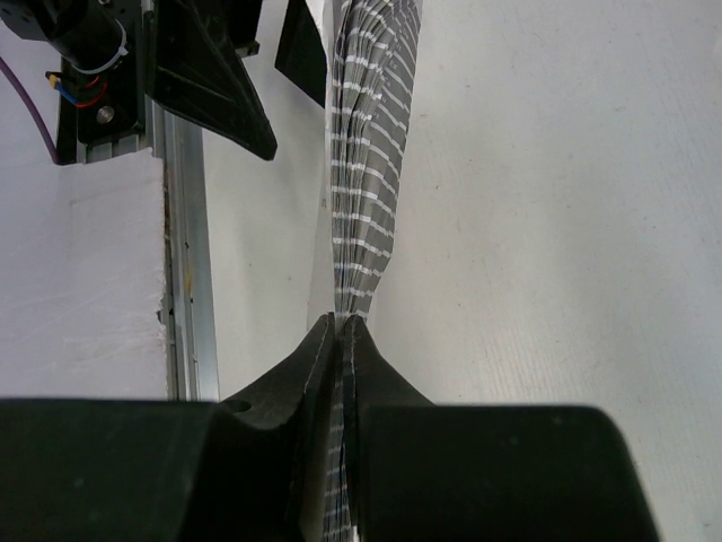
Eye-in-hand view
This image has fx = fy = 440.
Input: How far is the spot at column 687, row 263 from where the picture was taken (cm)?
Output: Depth: 30.1 centimetres.
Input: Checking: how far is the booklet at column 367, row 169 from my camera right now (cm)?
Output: Looks like 13.7 centimetres.
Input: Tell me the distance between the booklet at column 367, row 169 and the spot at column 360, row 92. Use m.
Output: I get 0.024 metres.
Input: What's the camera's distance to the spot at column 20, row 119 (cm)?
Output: Approximately 46.9 centimetres.
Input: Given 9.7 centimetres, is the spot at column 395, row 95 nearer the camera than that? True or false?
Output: false
